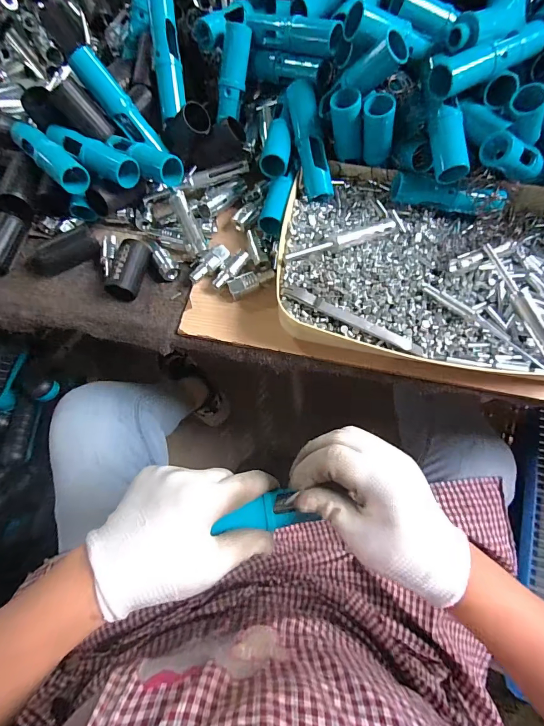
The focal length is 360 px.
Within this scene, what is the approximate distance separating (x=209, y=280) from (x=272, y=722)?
35.4 cm

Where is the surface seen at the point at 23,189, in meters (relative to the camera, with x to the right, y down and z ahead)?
(-0.266, -0.187, 0.390)

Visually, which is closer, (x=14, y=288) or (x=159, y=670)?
(x=159, y=670)

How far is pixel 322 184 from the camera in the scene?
0.389m

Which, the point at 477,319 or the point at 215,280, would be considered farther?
the point at 215,280

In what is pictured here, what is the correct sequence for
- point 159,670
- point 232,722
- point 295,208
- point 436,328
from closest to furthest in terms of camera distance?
point 232,722
point 159,670
point 436,328
point 295,208

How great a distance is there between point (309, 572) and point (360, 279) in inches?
13.20

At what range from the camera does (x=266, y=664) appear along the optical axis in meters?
0.248

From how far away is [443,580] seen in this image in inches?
9.34

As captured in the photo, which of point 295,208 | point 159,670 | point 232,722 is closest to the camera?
point 232,722

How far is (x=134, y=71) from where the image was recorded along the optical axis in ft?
1.392

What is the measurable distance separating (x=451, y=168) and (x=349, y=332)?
18.5 cm

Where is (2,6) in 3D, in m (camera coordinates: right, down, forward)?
(-0.335, -0.445, 0.450)

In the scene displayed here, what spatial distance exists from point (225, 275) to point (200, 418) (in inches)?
23.59

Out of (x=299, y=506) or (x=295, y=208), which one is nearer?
(x=299, y=506)

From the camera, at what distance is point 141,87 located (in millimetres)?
422

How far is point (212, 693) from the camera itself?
214 millimetres

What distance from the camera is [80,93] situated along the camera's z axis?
1.247 ft

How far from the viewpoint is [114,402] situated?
0.518 m

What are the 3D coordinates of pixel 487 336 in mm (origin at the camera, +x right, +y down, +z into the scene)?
(207, -26, 346)

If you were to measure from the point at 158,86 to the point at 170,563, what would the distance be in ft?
1.598

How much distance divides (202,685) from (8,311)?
0.409 meters

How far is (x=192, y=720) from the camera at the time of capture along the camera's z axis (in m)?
0.196
